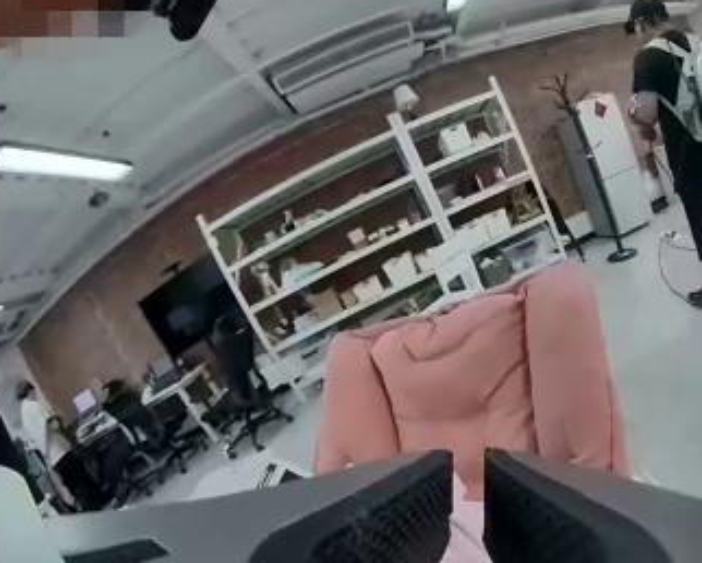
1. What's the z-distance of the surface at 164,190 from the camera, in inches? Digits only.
180.4
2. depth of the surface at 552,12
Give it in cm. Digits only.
324.6
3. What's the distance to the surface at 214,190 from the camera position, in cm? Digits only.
450.9
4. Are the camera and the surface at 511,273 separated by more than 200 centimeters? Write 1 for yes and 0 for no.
1
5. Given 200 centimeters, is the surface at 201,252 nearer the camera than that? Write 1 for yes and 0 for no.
0
